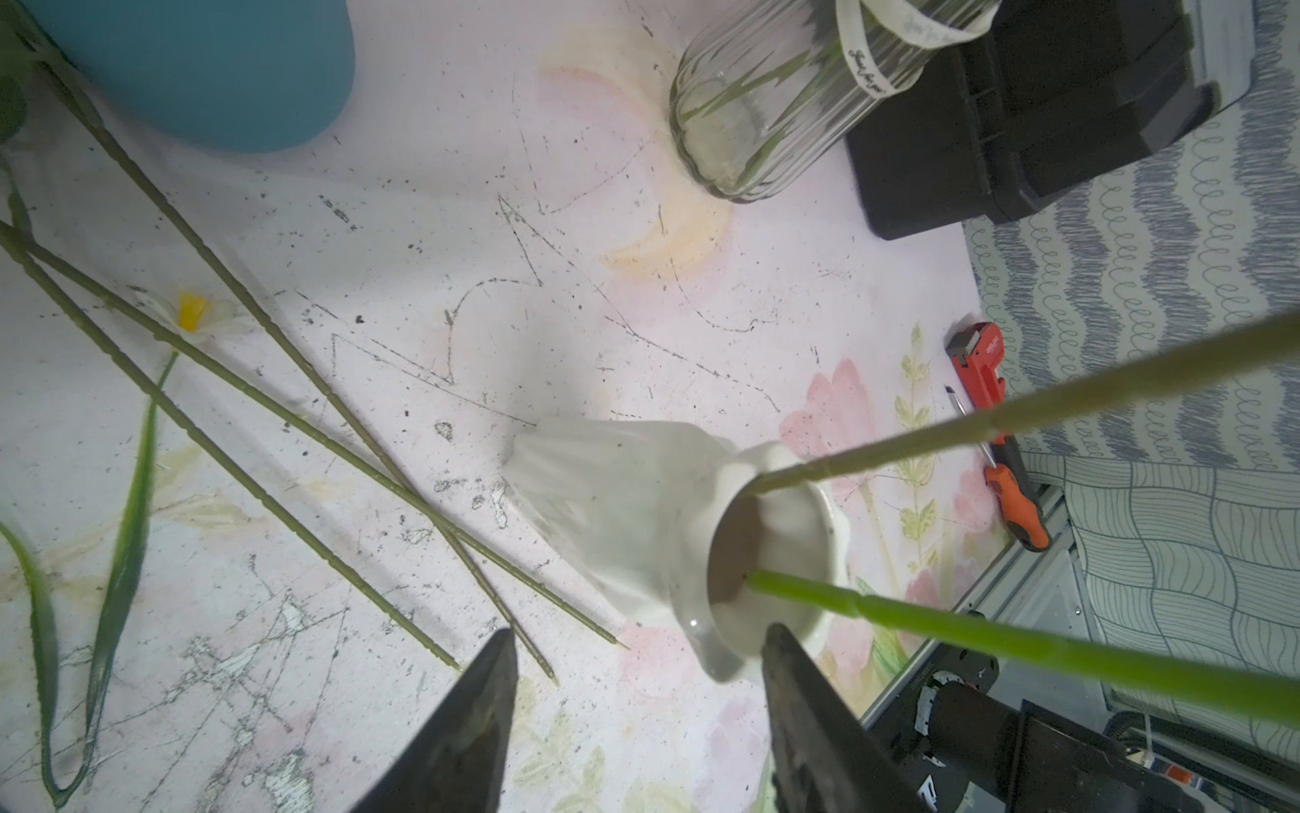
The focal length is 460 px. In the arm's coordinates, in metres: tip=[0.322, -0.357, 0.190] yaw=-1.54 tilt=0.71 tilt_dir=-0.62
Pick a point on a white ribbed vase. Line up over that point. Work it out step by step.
White ribbed vase: at (619, 520)
Where the gripper would land: (493, 519)
Gap right in the image: about 0.006 m
Gap up in the image: about 0.022 m
Image right, in the arm's axes = (cos(yaw), sin(yaw)) = (cos(-1.54), sin(-1.54)) = (0.031, -1.000)
Image up, in the arm's axes = (-sin(yaw), cos(yaw)) = (1.000, 0.031)
Move = gap right * image right + gap up * image up = 0.006 * (0.031, -1.000) + 0.022 * (1.000, 0.031) = (0.022, -0.005) m
New position = tip + move = (0.322, -0.357) + (0.022, -0.005) = (0.344, -0.362) m
Distance to move = sqrt(0.022^2 + (-0.005)^2) = 0.023 m
Lined up before moving (within 0.02 m)? 0.023 >= 0.02, so no
